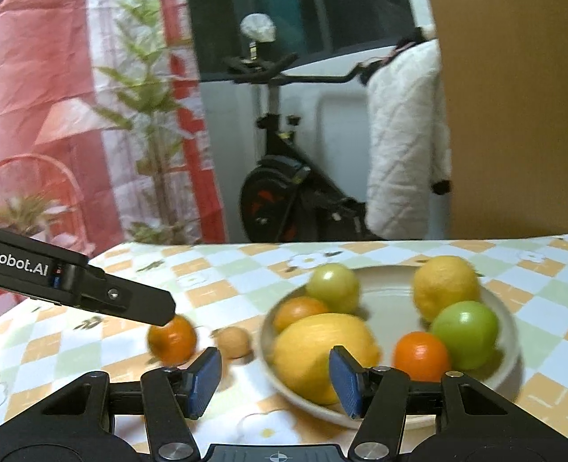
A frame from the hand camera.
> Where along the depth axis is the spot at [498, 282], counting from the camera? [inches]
The depth is 11.7 inches.
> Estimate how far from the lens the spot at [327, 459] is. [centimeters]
It's roughly 5.1 centimeters from the lens.
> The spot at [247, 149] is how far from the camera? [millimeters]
That's 1682 millimeters.
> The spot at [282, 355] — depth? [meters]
About 0.181 meters from the camera.
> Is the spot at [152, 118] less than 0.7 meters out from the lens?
no
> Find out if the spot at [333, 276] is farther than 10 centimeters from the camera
yes
